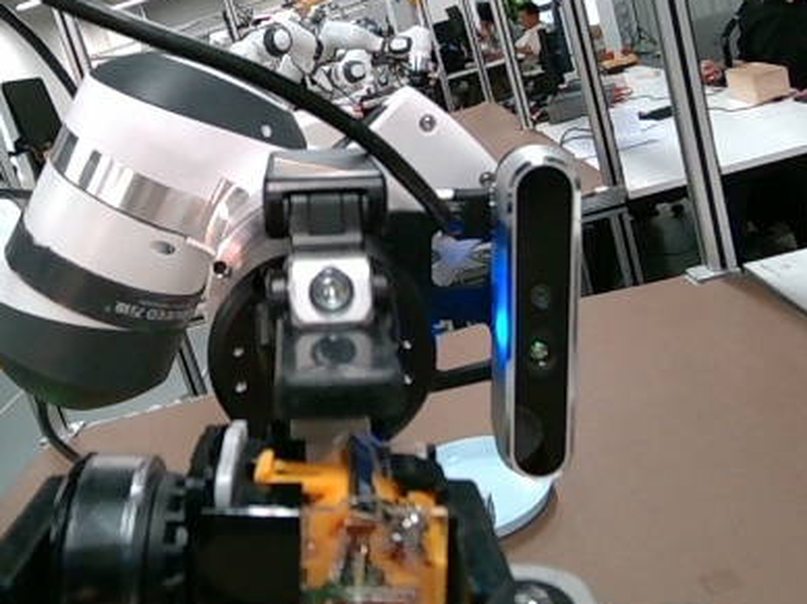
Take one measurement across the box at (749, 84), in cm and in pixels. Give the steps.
Physical size ≈ 19.3 cm
Edge pixels: (727, 84), (789, 84)
Size in pixels = 789 - 727 = 62 px
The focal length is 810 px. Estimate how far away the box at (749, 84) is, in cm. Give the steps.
Distance = focal length · physical size / size in pixels = 810 · 19.3 / 62 = 252.1 cm
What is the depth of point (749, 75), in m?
2.442
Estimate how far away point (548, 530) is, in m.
0.793
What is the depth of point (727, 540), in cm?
70.7
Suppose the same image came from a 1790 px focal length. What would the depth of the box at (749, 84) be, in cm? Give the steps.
Distance = focal length · physical size / size in pixels = 1790 · 19.3 / 62 = 557.2 cm
